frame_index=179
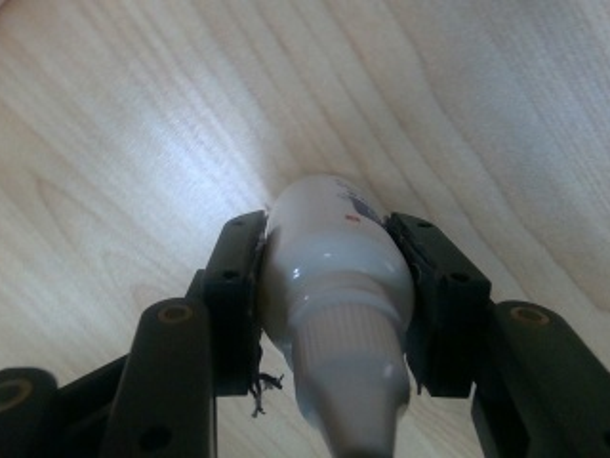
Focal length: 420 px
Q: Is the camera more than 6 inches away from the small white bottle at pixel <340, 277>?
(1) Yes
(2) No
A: 2
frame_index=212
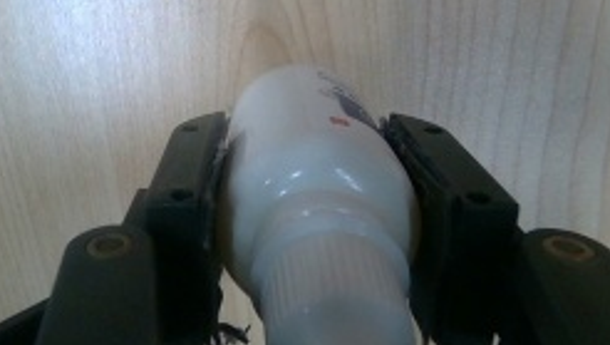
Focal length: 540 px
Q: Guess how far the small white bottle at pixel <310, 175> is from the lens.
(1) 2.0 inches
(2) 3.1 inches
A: 2
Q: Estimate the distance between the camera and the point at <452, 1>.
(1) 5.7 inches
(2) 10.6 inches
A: 1
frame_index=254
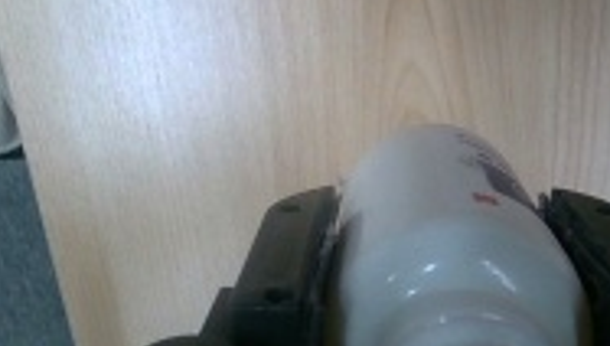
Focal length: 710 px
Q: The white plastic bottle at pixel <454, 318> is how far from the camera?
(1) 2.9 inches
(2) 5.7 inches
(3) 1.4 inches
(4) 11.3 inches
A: 1
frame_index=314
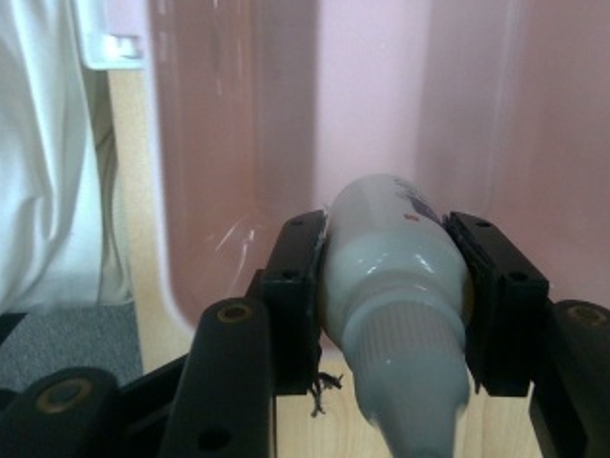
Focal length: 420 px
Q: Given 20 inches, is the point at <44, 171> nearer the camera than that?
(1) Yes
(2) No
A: 1
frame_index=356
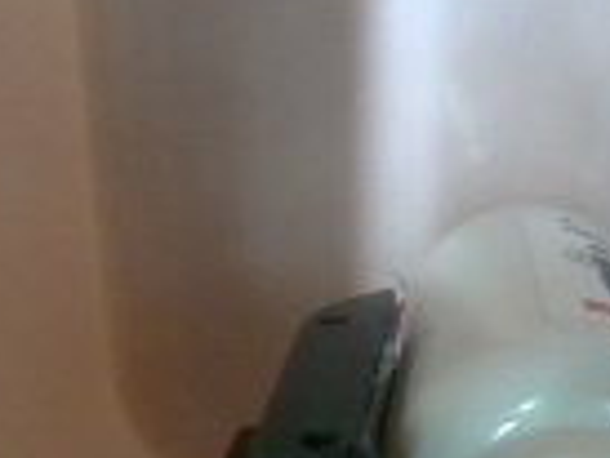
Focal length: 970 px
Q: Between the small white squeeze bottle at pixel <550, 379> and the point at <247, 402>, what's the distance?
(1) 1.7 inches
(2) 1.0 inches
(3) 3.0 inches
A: 3
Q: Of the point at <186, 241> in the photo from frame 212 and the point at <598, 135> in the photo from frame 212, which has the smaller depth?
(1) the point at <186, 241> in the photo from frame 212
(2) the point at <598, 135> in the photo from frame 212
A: 1
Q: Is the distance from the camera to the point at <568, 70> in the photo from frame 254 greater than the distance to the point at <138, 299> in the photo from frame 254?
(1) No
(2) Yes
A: 1
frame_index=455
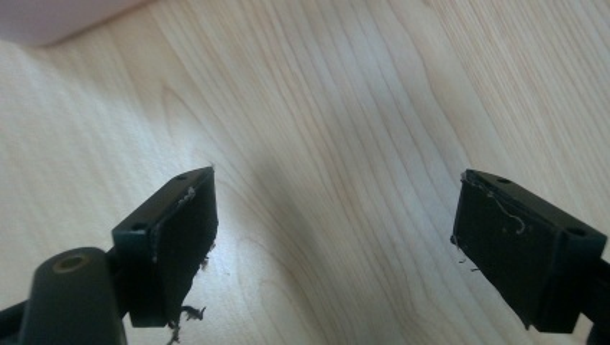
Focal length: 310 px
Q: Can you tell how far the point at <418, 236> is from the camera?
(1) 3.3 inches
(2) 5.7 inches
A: 2
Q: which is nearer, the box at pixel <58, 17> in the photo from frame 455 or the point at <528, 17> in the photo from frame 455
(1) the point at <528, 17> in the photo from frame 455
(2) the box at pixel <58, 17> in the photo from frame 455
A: 2
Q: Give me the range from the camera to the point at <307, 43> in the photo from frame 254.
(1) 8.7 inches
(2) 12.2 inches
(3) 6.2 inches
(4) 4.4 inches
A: 1
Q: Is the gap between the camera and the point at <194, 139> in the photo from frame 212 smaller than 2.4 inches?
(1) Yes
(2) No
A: 2
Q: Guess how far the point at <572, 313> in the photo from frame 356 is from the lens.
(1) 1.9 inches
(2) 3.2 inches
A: 2
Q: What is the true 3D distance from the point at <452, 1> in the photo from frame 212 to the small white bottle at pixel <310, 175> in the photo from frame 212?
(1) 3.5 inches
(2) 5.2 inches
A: 1
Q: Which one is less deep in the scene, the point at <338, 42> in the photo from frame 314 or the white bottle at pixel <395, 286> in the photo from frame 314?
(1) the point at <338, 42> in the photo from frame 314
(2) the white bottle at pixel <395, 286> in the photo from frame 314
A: 2
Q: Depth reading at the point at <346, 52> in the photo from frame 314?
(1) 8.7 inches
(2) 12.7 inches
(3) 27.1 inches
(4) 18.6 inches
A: 1
